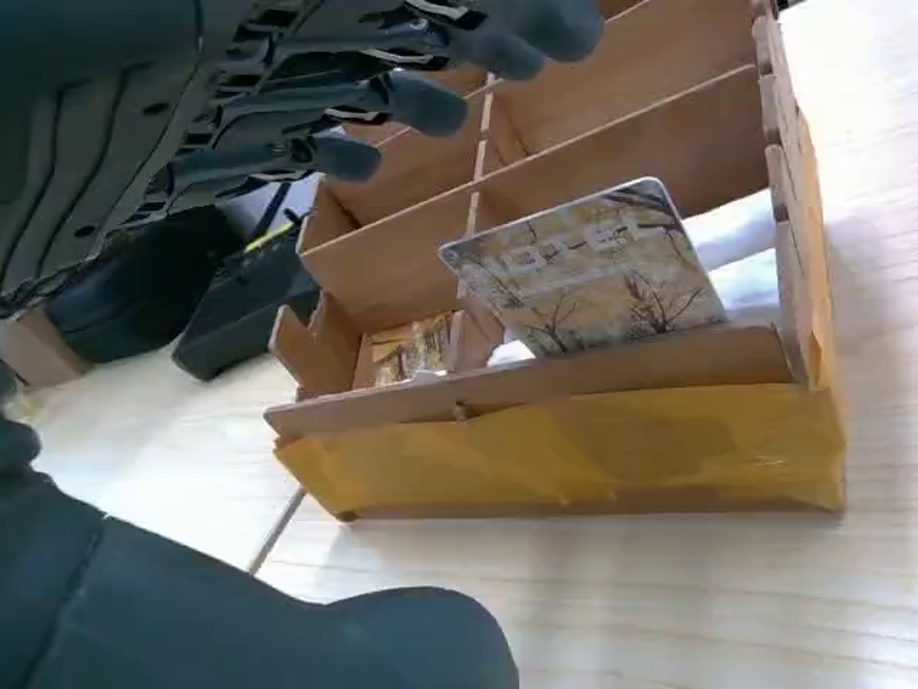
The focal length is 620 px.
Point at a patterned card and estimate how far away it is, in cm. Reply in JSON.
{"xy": [585, 273], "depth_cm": 13.7}
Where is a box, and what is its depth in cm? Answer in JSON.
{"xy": [674, 422], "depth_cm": 16.1}
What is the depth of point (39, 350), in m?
0.725
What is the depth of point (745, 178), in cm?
19.2
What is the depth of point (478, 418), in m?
0.189
